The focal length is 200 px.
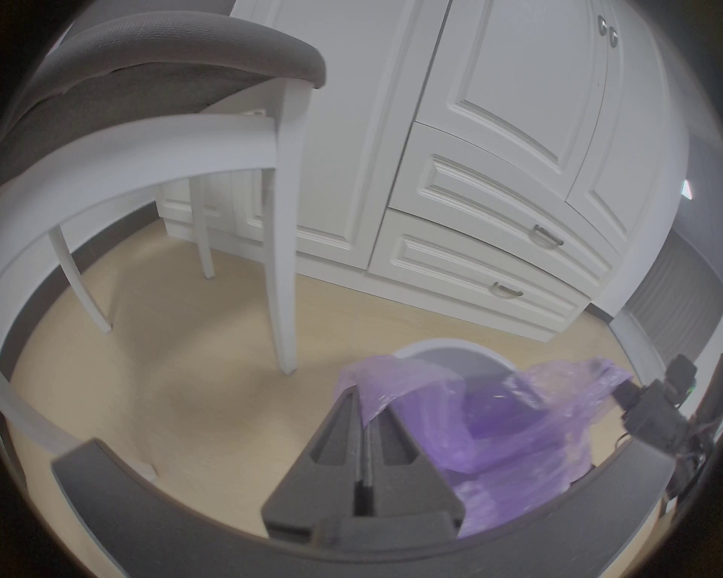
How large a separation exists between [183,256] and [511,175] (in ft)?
3.06

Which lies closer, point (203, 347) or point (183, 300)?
point (203, 347)

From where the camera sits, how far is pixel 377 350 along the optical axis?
0.45 meters

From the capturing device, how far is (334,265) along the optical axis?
0.53 m

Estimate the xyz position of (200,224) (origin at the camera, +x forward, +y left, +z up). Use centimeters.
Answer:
(37.1, 38.6, 15.6)

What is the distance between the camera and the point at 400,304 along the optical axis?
0.58 m

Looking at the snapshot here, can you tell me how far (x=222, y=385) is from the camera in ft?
0.96

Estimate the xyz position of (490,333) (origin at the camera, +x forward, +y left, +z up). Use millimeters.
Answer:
(568, -430, -147)

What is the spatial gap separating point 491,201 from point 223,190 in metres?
0.66

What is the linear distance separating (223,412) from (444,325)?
581 mm

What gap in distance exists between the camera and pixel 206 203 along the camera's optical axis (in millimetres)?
450

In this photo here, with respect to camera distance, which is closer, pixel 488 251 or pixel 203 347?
pixel 203 347

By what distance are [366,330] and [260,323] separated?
0.26 m

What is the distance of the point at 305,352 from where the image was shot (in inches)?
15.68

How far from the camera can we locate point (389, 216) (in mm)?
418

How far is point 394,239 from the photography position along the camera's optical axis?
0.45 meters

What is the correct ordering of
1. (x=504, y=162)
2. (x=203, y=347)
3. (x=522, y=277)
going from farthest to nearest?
(x=522, y=277)
(x=203, y=347)
(x=504, y=162)

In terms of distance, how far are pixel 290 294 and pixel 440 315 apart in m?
0.49

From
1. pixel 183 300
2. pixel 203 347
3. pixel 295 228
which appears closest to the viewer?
pixel 295 228

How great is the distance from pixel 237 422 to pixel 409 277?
496 millimetres

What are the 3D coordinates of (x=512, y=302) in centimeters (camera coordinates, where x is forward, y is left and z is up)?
(50.2, -45.9, -3.9)

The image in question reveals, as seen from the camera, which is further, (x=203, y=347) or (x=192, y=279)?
(x=192, y=279)

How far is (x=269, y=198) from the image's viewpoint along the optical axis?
5.79 inches
